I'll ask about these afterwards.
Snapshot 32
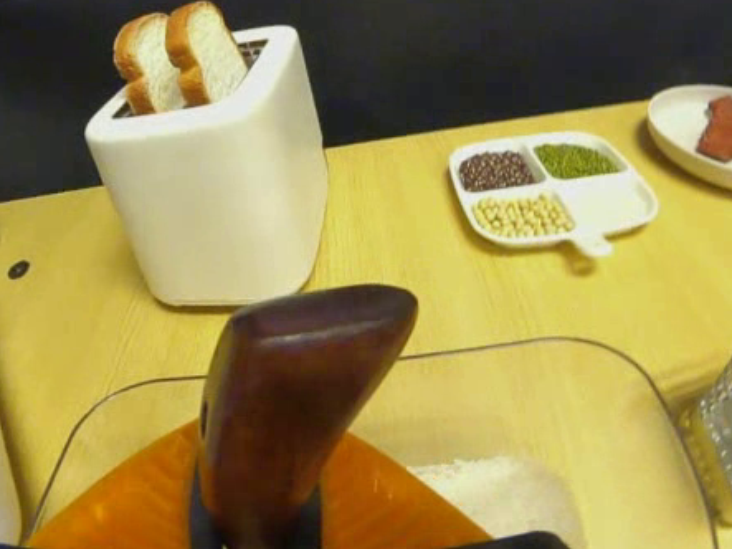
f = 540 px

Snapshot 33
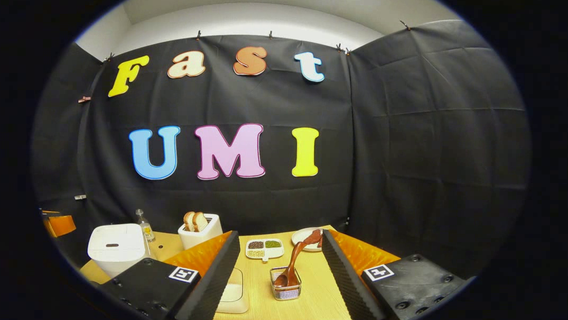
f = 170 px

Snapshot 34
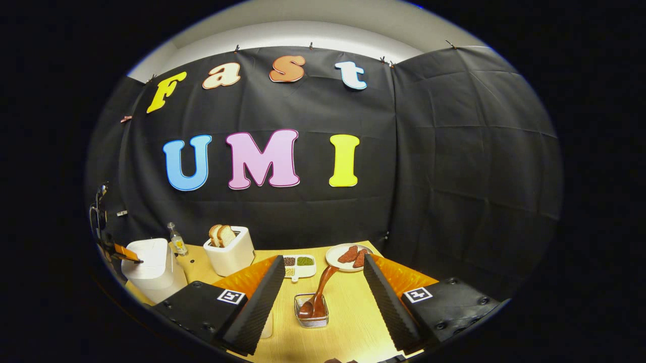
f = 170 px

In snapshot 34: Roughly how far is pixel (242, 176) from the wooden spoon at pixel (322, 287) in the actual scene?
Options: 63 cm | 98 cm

63 cm

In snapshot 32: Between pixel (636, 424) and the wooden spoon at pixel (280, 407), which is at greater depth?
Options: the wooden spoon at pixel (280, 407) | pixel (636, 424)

pixel (636, 424)

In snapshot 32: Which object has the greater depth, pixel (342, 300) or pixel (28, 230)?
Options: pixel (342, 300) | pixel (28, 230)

pixel (28, 230)

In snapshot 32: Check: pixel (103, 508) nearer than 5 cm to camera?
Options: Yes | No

No

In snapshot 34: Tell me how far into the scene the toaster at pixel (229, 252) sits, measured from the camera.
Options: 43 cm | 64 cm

43 cm

